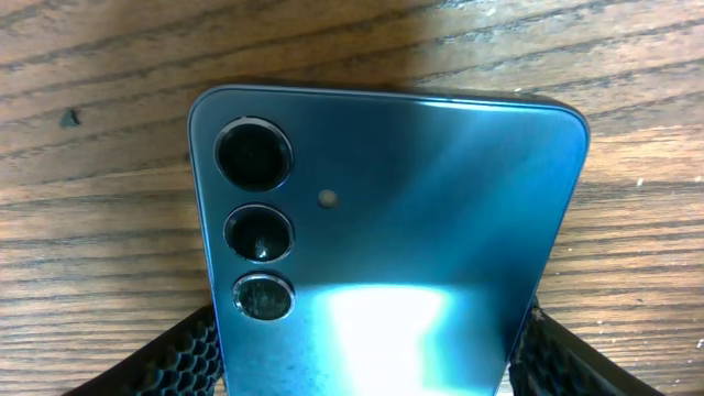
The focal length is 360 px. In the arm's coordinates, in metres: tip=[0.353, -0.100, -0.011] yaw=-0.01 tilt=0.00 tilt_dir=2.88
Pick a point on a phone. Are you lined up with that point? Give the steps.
Phone: pixel (385, 196)
Spot straight below the gripper: (349, 325)
Offset right in the picture ≈ 0.008 m
Offset up in the picture ≈ 0.041 m
Picture right, in the arm's axes = (cos(yaw), sin(yaw)) = (cos(-0.01), sin(-0.01)) = (1.000, -0.010)
Picture up, in the arm's axes = (-sin(yaw), cos(yaw)) = (0.010, 1.000)
Move = offset right × picture right + offset up × picture up = 0.008 × (1.000, -0.010) + 0.041 × (0.010, 1.000) = (0.008, 0.041) m
Target = tip + move = (0.353, -0.100) + (0.008, 0.041) = (0.361, -0.059) m
Distance to move = √(0.008² + 0.041²) = 0.042 m
Lined up (within 0.02 m)? 0.042 ≥ 0.02, so no
